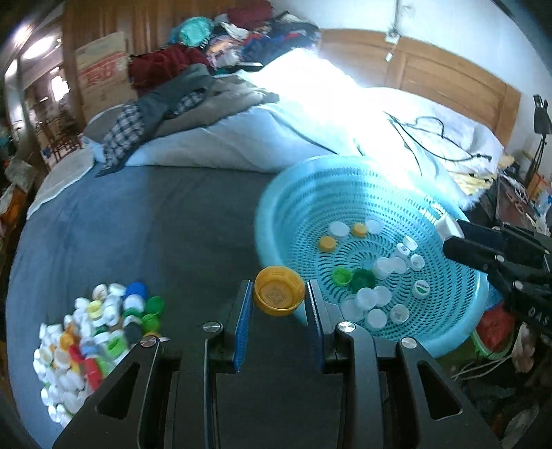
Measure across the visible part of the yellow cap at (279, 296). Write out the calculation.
True size ≈ 2.9 cm
Opposite edges: (279, 266), (279, 316)
Size in the image = 316 − 266 = 50 px
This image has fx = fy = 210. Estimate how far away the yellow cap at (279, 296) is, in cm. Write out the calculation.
Distance = focal length × true size ÷ size in the image = 210 × 2.9 ÷ 50 = 12.2 cm
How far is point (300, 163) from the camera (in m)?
0.336
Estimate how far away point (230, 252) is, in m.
0.341
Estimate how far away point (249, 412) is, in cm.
17.6
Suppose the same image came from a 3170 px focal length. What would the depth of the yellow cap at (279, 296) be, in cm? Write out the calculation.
Distance = focal length × true size ÷ size in the image = 3170 × 2.9 ÷ 50 = 183.9 cm
